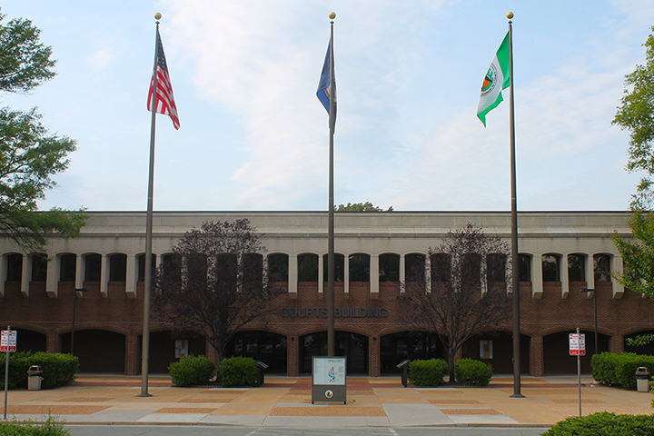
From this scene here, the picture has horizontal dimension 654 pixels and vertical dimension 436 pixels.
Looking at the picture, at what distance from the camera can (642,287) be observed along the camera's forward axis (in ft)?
71.0

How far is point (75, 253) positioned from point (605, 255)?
93.7ft

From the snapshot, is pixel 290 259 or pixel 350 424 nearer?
pixel 350 424

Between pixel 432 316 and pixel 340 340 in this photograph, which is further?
pixel 340 340

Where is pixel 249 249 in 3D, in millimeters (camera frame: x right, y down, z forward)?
(-3562, 1437, 26812)

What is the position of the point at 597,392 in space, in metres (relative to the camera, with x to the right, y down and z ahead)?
(10.57, 6.84, 22.86)

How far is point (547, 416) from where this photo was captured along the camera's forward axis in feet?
54.3

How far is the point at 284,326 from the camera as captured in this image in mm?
30906

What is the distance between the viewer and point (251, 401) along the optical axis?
1988 centimetres

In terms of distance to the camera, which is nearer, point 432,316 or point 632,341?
point 632,341

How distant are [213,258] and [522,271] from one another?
16693 millimetres

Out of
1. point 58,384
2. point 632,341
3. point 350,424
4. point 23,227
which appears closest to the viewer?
point 350,424

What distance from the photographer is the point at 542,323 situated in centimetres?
3086

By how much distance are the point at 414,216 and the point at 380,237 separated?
7.73ft

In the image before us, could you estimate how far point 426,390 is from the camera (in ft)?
76.7

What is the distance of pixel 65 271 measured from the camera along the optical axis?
32.3 metres

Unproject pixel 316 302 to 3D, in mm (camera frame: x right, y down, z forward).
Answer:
(-553, 4449, 30953)

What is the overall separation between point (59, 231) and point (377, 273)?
51.5 ft

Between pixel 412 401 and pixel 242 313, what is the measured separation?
12820 mm

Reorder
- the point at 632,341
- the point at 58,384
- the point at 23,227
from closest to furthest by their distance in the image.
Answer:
the point at 632,341 < the point at 58,384 < the point at 23,227

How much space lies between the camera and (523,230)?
104 feet

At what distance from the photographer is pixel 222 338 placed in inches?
1027

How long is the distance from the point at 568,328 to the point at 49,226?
26.4 metres
